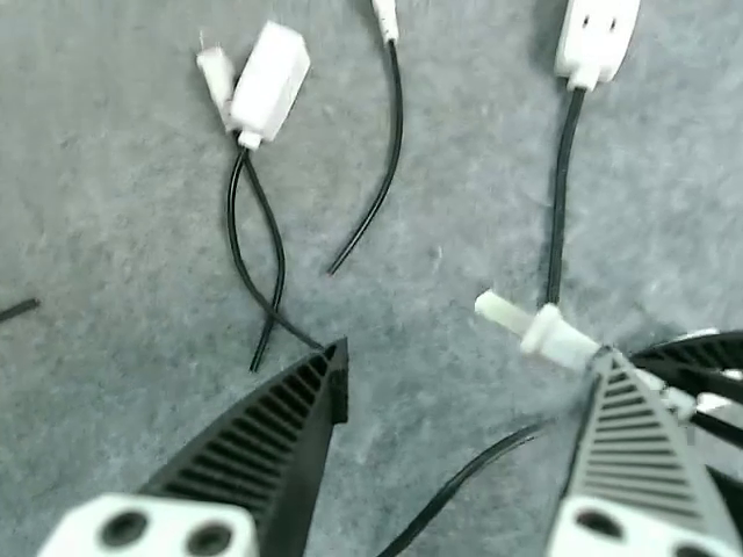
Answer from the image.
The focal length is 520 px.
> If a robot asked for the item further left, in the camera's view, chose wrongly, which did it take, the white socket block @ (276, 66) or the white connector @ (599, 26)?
The white connector.
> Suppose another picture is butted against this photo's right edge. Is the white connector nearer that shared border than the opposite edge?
Yes.
